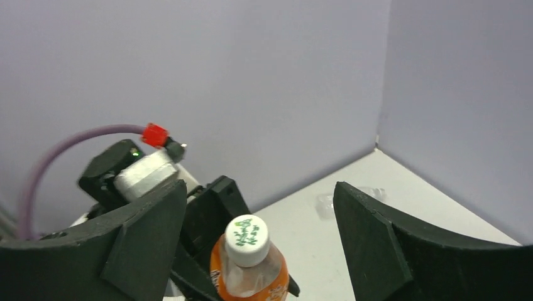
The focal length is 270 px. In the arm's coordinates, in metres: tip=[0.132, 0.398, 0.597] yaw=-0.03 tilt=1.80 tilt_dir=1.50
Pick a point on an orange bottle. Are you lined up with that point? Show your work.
Orange bottle: pixel (249, 266)
Going straight down, the gripper lands at: (273, 248)
Gap right in the image ≈ -0.018 m
Gap up in the image ≈ -0.009 m
Image right, in the arm's axes = (cos(yaw), sin(yaw)) = (cos(-0.03), sin(-0.03)) = (1.000, -0.030)
Image up, in the arm's axes = (-sin(yaw), cos(yaw)) = (0.030, 1.000)
Move = gap right × image right + gap up × image up = -0.018 × (1.000, -0.030) + (-0.009) × (0.030, 1.000) = (-0.018, -0.008) m
New position = tip + move = (0.132, 0.398) + (-0.018, -0.008) = (0.114, 0.390) m
Length of the move = √((-0.018)² + (-0.008)²) = 0.01970 m
Lined up (within 0.02 m)? 0.01970 < 0.02, so yes
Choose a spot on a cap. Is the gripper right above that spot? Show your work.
Cap: pixel (247, 246)
Going straight down, the gripper lands at: (273, 248)
Gap right in the image ≈ -0.016 m
Gap up in the image ≈ -0.005 m
Image right, in the arm's axes = (cos(yaw), sin(yaw)) = (cos(-0.03), sin(-0.03)) = (1.000, -0.030)
Image up, in the arm's axes = (-sin(yaw), cos(yaw)) = (0.030, 1.000)
Move = gap right × image right + gap up × image up = -0.016 × (1.000, -0.030) + (-0.005) × (0.030, 1.000) = (-0.016, -0.005) m
New position = tip + move = (0.132, 0.398) + (-0.016, -0.005) = (0.116, 0.393) m
Length of the move = √((-0.016)² + (-0.005)²) = 0.017 m
Lined up (within 0.02 m)? 0.017 < 0.02, so yes
